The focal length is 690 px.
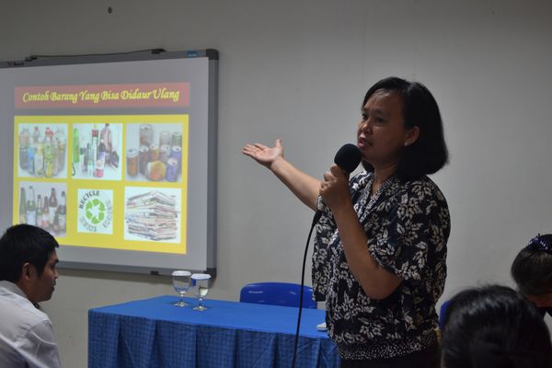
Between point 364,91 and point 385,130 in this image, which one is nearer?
point 385,130

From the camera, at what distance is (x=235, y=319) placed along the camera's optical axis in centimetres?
282

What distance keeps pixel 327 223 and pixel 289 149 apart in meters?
2.32

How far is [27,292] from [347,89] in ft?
7.60

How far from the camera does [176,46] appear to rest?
14.3 ft

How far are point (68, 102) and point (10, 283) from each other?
2.77m

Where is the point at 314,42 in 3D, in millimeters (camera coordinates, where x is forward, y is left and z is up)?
(3975, -221, 816)

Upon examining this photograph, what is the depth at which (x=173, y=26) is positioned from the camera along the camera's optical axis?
436 cm

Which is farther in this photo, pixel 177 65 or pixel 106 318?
pixel 177 65

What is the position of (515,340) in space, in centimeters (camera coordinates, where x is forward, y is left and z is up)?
(78, -27, -18)

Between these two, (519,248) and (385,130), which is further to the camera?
(519,248)

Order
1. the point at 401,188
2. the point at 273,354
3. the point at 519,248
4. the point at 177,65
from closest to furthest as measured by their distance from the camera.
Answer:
the point at 401,188
the point at 273,354
the point at 519,248
the point at 177,65

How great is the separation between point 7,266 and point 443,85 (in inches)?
97.6

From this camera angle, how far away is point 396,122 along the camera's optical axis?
1622 millimetres

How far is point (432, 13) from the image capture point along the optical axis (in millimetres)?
3695

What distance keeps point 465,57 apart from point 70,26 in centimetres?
264

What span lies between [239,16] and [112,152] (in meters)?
1.21

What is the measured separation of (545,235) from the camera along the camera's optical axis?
2111 mm

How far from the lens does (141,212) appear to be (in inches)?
172

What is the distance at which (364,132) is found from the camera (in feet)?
5.40

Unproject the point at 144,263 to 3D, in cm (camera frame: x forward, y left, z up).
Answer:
(438, 83, -51)

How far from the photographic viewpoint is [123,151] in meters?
4.43

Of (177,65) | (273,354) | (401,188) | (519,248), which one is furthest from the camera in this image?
(177,65)
